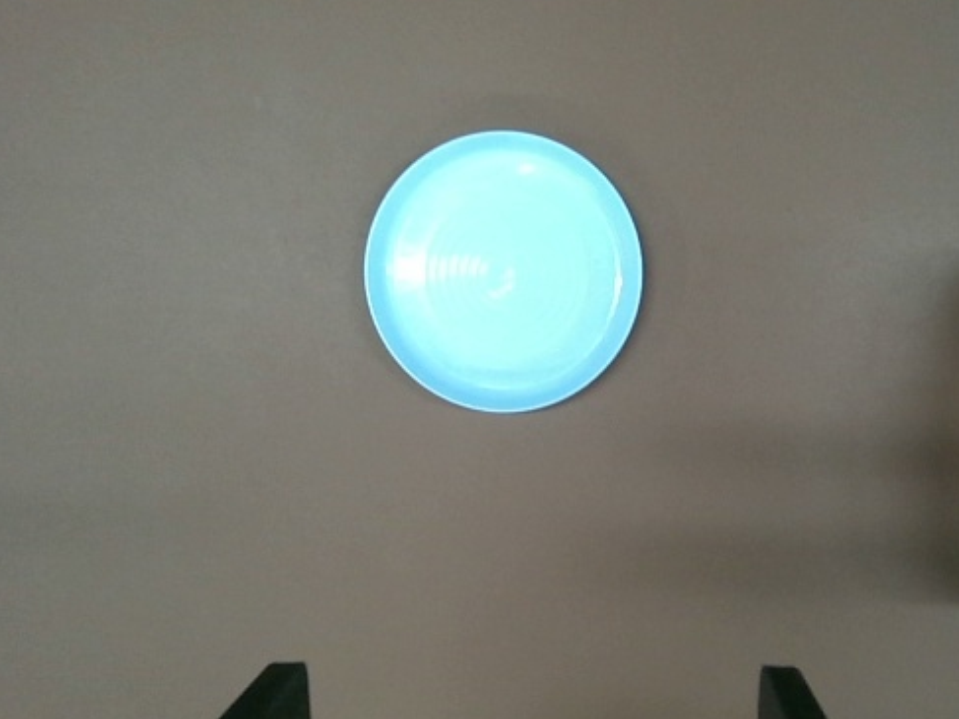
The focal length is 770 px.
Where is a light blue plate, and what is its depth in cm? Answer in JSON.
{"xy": [503, 249], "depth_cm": 51.7}
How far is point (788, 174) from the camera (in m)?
0.524
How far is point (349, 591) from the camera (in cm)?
54.8
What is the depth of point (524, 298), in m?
0.521
